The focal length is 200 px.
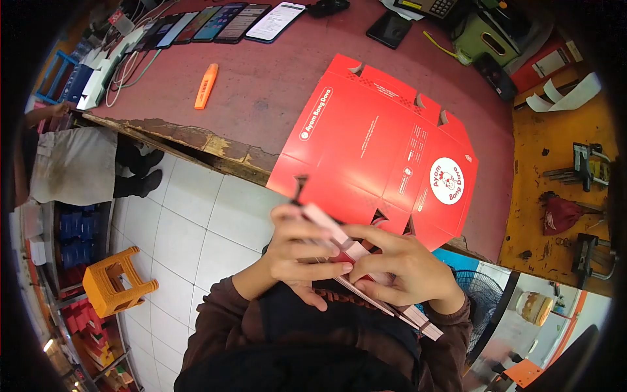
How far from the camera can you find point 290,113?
1.031ft

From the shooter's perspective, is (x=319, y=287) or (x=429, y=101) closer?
(x=319, y=287)

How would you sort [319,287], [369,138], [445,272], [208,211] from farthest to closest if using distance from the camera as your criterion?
[208,211] > [369,138] > [319,287] > [445,272]

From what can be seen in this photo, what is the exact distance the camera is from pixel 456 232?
30.2 cm

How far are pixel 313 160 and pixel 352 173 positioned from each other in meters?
0.062

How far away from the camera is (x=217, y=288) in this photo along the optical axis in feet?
0.966

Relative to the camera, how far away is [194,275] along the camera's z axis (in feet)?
3.400

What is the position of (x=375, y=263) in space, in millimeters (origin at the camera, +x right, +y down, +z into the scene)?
(55, 54, 182)

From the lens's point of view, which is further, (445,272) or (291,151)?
(291,151)

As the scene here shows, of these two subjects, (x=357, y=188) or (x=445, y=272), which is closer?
(x=445, y=272)

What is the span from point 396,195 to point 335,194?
9.8 centimetres

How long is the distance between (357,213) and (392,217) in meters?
0.058

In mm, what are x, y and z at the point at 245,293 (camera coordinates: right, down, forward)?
(-112, 136, 279)

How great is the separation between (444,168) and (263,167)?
0.312m

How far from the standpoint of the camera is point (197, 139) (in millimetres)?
304

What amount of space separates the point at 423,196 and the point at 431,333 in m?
0.221

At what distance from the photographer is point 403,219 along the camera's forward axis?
29.9 cm

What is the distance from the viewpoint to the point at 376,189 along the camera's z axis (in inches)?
11.73

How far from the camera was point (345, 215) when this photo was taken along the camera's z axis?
295 mm

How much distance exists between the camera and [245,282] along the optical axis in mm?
289

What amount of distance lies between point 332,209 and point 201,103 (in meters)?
0.309

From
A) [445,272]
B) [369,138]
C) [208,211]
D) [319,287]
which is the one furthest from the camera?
[208,211]

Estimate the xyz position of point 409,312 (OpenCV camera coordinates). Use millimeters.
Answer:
(117, 135, 209)
